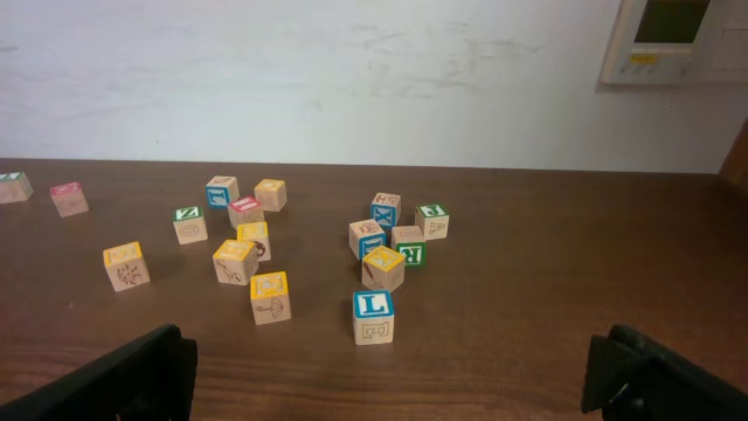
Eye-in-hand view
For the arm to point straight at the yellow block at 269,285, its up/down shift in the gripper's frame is 12.3 cm down.
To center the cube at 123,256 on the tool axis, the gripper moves 23.7 cm left and 11.9 cm down.
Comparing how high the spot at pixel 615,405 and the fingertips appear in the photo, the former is lower.
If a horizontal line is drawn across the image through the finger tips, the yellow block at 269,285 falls above it.
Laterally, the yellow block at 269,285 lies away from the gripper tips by 8.8 cm left.
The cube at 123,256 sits 35.9 cm from the camera.
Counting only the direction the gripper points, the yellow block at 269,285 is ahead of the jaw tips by 19.6 cm.
